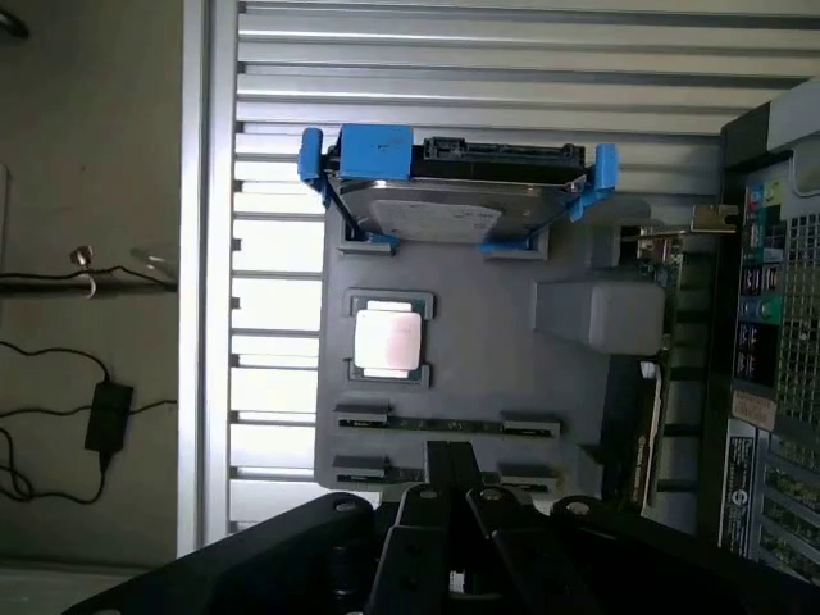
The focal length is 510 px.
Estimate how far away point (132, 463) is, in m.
1.221
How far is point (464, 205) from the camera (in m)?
0.217
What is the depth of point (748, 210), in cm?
31.5
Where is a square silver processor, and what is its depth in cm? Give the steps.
Location: (388, 336)
Endpoints: (387, 310), (387, 377)
Apparent span = 377 - 310 = 67 px
Physical span ~ 4.4 cm
Distance = focal length * physical span / apparent span = 510 * 4.4 / 67 = 33.5 cm
